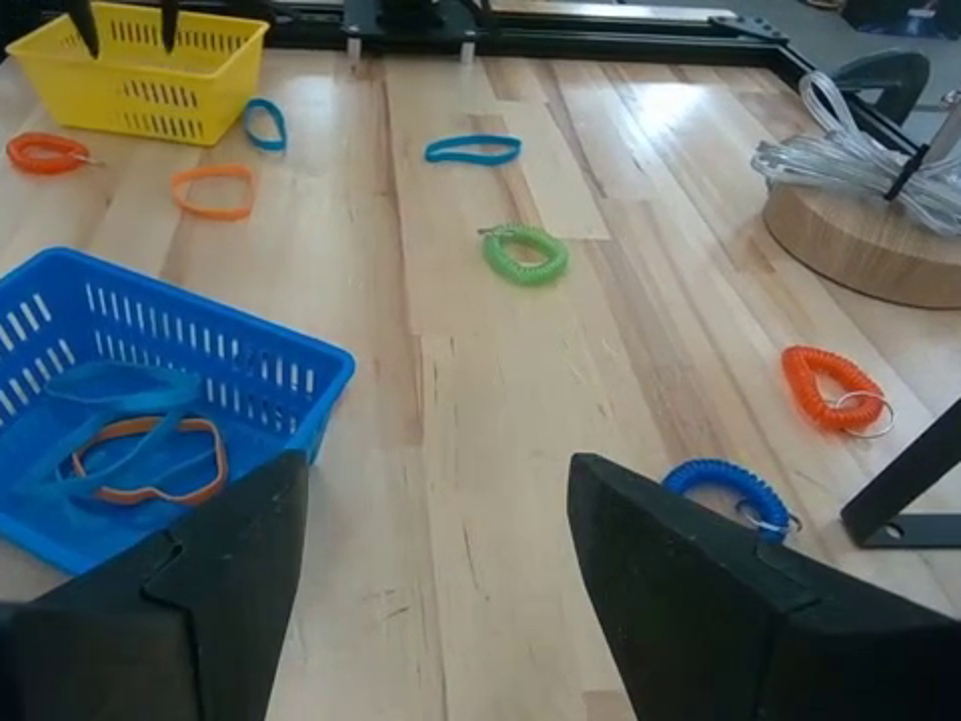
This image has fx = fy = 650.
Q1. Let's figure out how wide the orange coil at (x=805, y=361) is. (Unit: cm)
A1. Best guess: 5.1 cm.

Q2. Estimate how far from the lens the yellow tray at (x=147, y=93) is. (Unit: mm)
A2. 444 mm, roughly.

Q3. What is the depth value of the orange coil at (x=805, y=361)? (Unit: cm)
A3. Approximately 33.3 cm.

